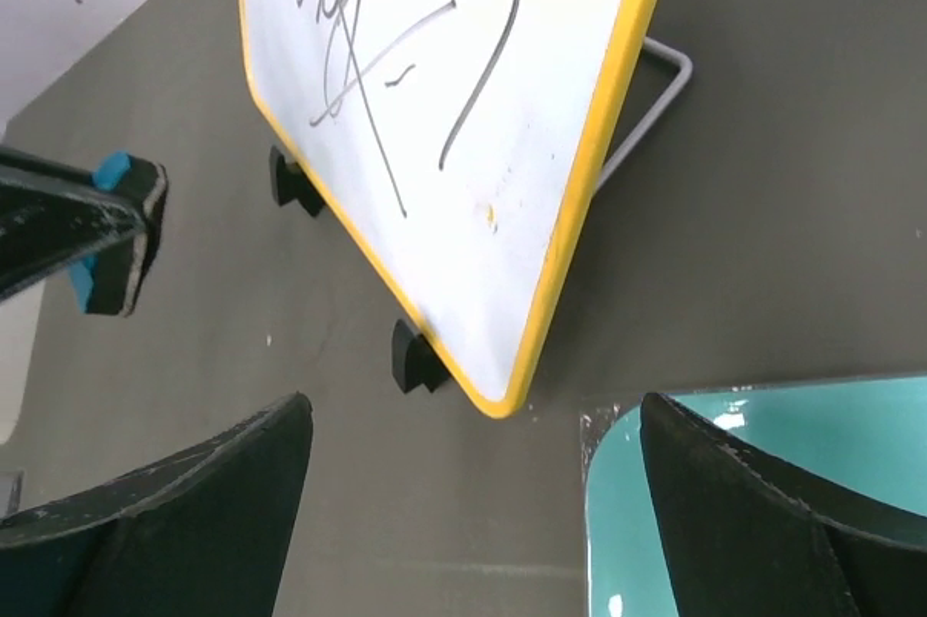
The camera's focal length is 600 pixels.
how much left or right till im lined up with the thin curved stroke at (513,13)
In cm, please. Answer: Right: 1 centimeter.
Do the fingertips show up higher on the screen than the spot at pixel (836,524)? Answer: Yes.
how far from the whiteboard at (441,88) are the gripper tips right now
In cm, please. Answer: About 11 centimeters.
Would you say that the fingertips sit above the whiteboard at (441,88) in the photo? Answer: No.
